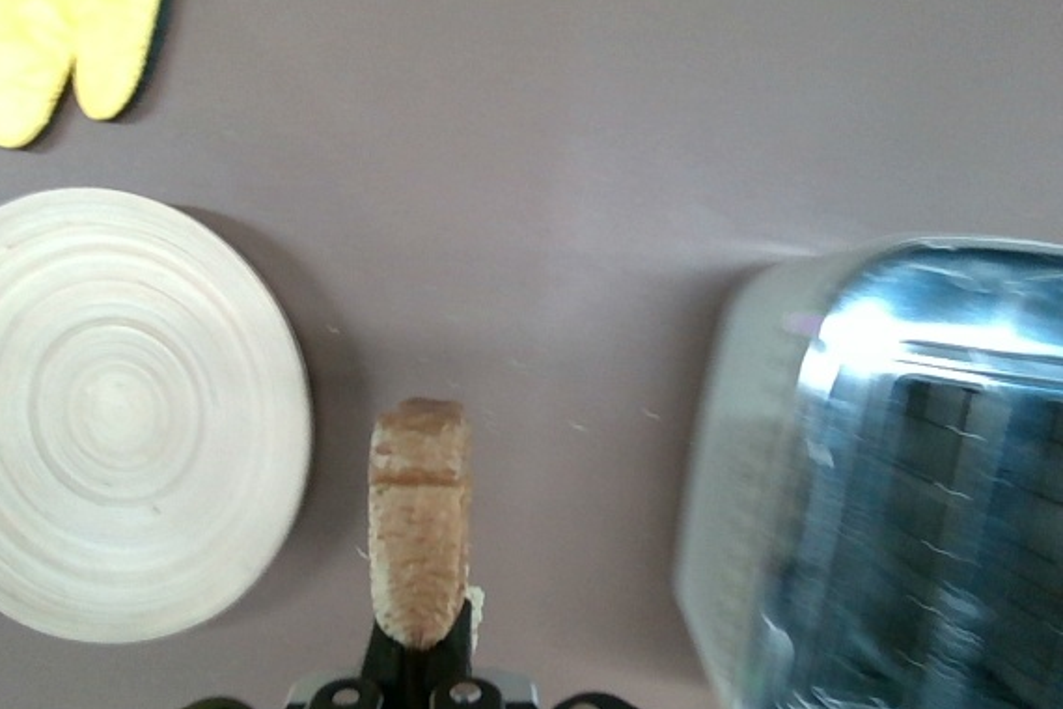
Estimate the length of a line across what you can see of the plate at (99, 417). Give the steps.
Real span ≈ 31.1 cm
Edge pixels: (96, 189), (96, 640)
Span in pixels = 640 - 189 = 451 px
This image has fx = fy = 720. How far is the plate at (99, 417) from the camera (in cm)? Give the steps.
Depth = focal length · real span / span in pixels = 720 · 31.1 / 451 = 49.6 cm
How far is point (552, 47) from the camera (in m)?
0.45
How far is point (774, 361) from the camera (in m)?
0.33
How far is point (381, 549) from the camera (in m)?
0.14
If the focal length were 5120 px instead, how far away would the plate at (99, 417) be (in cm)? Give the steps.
Depth = focal length · real span / span in pixels = 5120 · 31.1 / 451 = 353.1 cm
